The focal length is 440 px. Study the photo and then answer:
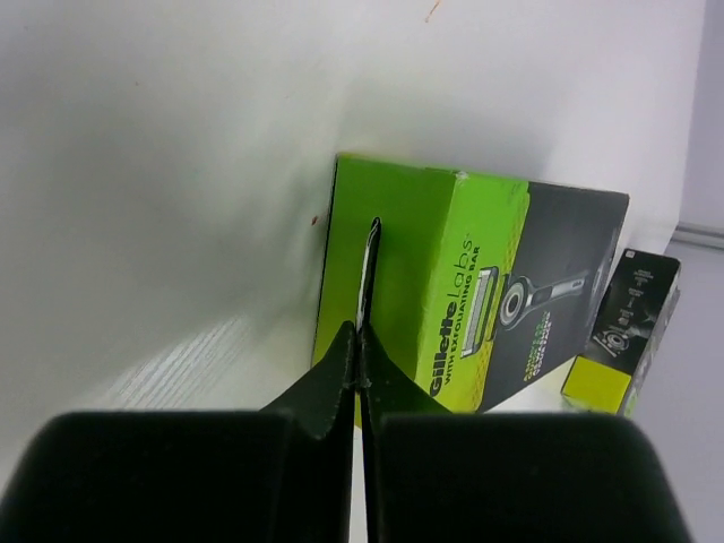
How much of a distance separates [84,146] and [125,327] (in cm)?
4.8

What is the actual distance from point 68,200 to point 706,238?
35.21 inches

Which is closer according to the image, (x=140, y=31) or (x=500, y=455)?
(x=500, y=455)

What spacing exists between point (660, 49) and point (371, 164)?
0.394 meters

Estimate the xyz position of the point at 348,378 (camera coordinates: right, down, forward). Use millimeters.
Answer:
(-2, 23, 98)

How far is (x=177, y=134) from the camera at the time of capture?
0.115m

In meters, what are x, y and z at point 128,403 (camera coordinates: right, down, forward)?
(-0.066, 0.037, 0.125)

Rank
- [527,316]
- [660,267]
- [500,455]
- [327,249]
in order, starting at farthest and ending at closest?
[660,267] > [527,316] > [327,249] > [500,455]

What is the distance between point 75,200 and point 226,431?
0.094m

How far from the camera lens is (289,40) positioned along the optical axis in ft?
0.427

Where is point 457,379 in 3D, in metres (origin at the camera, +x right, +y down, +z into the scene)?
(0.034, 0.037, 0.153)

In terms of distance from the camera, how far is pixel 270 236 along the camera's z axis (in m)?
0.145

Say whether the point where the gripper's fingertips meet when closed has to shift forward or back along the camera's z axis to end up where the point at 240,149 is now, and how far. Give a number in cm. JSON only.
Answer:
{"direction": "back", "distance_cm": 2.0}

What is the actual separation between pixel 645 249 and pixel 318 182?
0.574 metres

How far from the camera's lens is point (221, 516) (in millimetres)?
29

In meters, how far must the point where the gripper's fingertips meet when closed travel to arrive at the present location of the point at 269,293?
0.032

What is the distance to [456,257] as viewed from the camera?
13.0cm

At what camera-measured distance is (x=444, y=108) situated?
7.52 inches

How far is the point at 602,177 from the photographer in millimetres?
367

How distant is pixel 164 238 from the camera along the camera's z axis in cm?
12.0

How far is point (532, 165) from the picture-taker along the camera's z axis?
26.7cm

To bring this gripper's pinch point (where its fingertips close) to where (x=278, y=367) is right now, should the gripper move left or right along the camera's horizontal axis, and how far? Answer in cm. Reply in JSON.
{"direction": "left", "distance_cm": 2.8}

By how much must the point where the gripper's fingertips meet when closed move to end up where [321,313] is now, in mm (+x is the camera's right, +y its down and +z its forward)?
(-13, -5, 18)

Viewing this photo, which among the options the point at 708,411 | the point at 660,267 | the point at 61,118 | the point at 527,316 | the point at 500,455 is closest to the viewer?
the point at 500,455

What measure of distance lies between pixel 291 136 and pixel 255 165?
16mm

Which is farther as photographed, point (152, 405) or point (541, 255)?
point (541, 255)

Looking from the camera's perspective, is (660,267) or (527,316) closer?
(527,316)
